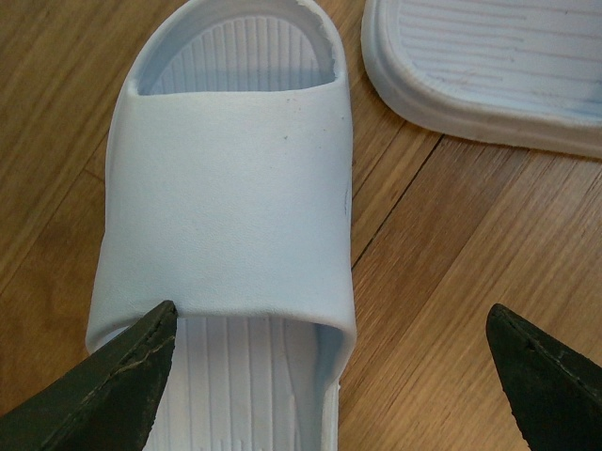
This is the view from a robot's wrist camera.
By how much, and which way, is the pale blue moulded slide sandal located at (229, 152) off to the side of the gripper? A rough figure will do.
Answer:
It's 3 cm left.
How far does the hand have to reach forward to get level with the pale blue moulded slide sandal located at (229, 152)? A rough figure will do.
Answer:
Approximately 4 cm.
Looking at the wrist camera feed, what's the up/down separation between the pale blue moulded slide sandal located at (229, 152) and the gripper's pointing line? A rough figure will do.
Answer:
A correction of 3 cm up.
